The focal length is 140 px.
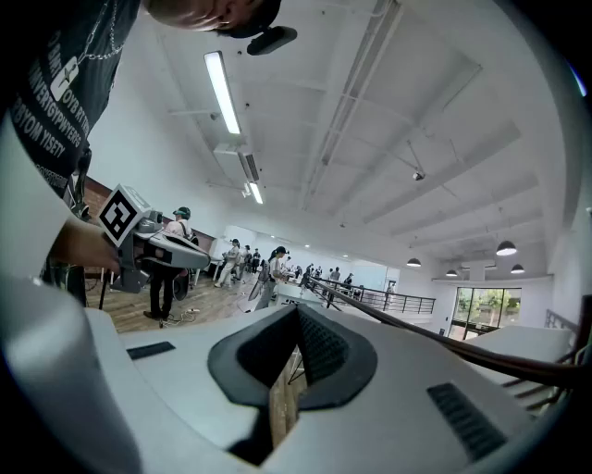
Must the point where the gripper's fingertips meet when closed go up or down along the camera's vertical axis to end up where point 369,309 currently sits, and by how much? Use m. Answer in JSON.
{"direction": "down", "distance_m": 0.710}

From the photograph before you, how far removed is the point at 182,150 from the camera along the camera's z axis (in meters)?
2.471

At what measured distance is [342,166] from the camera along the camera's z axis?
3.071 m

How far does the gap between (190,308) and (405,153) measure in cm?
512.3

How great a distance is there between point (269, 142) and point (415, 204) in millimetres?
4351

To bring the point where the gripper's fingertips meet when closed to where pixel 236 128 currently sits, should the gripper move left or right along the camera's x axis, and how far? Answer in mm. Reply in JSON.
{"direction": "left", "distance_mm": 952}

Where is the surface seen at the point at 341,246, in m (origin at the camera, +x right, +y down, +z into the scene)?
(1.798, 0.438, 5.558)

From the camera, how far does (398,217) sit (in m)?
4.361

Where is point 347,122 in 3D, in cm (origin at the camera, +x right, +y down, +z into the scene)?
(76.7, -175.1, 175.5)

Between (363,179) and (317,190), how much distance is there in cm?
128.4

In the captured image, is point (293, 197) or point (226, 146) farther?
point (293, 197)

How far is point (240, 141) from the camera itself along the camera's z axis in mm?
2508

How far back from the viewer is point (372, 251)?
556.4 cm

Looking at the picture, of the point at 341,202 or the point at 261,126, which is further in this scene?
the point at 341,202

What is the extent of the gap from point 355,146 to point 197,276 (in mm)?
5022

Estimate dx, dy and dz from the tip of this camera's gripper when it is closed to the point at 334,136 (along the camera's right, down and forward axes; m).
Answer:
(0.673, -1.857, 2.088)

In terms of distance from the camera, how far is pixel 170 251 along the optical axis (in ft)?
0.559

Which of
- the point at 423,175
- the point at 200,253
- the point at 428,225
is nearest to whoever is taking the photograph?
the point at 200,253

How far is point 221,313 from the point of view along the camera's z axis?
2419 millimetres

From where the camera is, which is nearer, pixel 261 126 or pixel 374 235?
pixel 261 126

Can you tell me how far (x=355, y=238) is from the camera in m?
5.622

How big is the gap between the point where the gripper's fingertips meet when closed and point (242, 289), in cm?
524.1

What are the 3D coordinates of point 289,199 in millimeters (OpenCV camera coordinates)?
(-322, -1372, 5173)

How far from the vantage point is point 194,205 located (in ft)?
11.595

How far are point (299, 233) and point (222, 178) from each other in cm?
346.4

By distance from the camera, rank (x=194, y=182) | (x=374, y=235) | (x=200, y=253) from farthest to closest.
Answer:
(x=374, y=235) > (x=194, y=182) > (x=200, y=253)

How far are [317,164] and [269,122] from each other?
128.7cm
